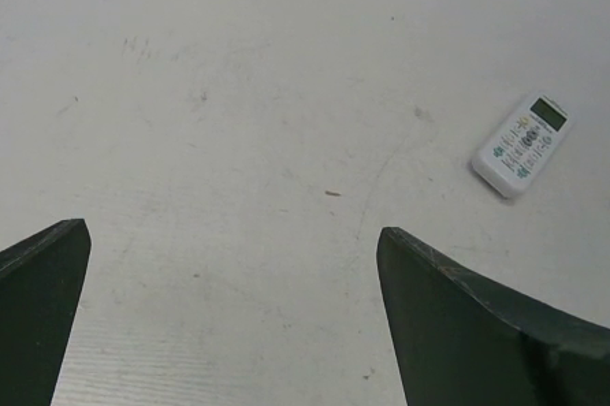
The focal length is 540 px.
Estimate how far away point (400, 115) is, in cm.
46.3
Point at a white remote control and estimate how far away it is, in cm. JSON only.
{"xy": [523, 144], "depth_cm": 45.2}
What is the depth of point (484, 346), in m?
0.082
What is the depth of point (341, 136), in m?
0.436
